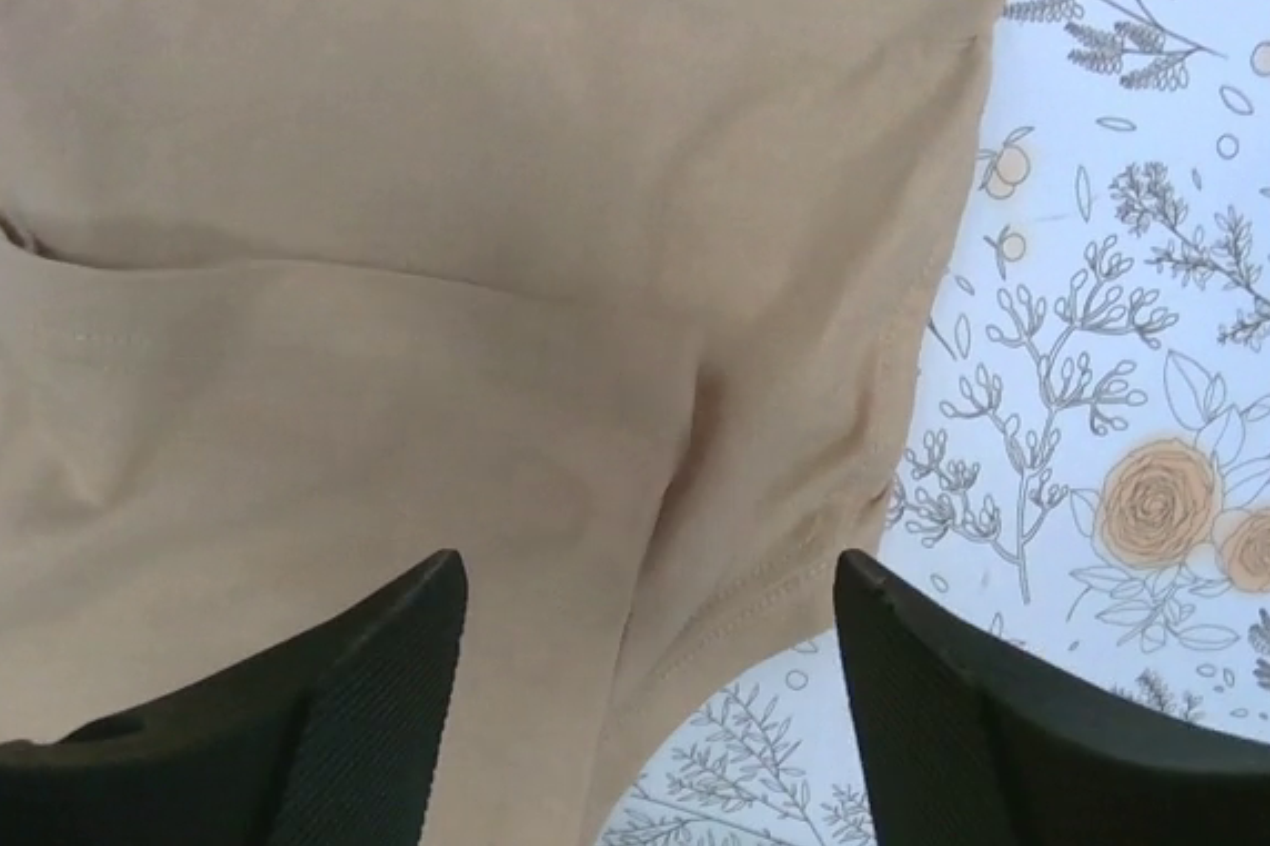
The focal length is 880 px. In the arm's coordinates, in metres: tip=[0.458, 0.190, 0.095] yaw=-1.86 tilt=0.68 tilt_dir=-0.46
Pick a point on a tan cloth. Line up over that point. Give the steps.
Tan cloth: pixel (513, 240)
Going straight down, the gripper lands at: (610, 471)
Gap right in the picture ≈ -0.022 m
Gap up in the picture ≈ 0.058 m
Picture right, in the arm's axes = (cos(yaw), sin(yaw)) = (cos(-1.86), sin(-1.86)) = (-0.285, -0.958)
Picture up, in the arm's axes = (-sin(yaw), cos(yaw)) = (0.958, -0.285)
Move = gap right × picture right + gap up × picture up = -0.022 × (-0.285, -0.958) + 0.058 × (0.958, -0.285) = (0.062, 0.005) m
Target = tip + move = (0.458, 0.190) + (0.062, 0.005) = (0.520, 0.195) m
Distance to move = √(0.062² + 0.005²) = 0.062 m
Lined up already (within 0.02 m)? 0.062 ≥ 0.02, so no
